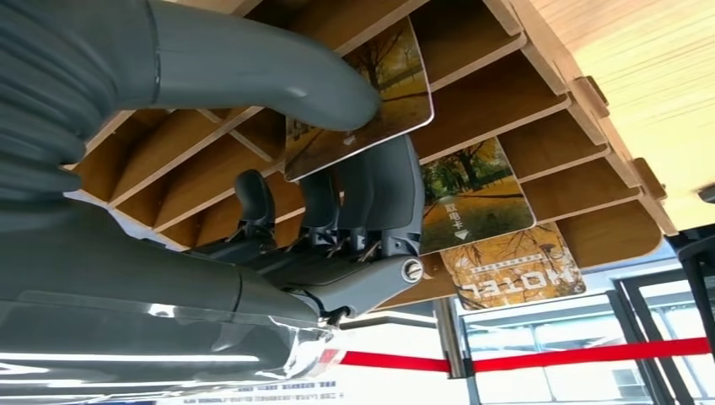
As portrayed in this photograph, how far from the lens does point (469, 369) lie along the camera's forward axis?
5.094ft

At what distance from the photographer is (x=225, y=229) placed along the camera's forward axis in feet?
0.623

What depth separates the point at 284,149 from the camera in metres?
0.151
